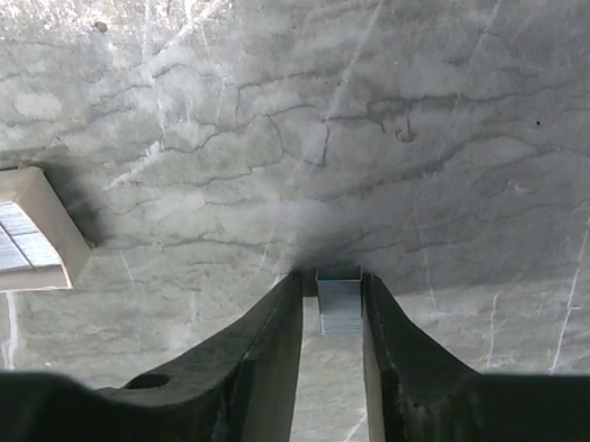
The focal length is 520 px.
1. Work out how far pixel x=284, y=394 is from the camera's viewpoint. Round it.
Estimated at 12 centimetres.
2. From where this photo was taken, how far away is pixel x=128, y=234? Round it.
Depth: 14 centimetres.
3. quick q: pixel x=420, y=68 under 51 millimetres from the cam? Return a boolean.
false
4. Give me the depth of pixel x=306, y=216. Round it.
Estimated at 13 centimetres.
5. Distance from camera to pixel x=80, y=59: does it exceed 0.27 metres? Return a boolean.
false
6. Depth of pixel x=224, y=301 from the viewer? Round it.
It's about 16 centimetres away.
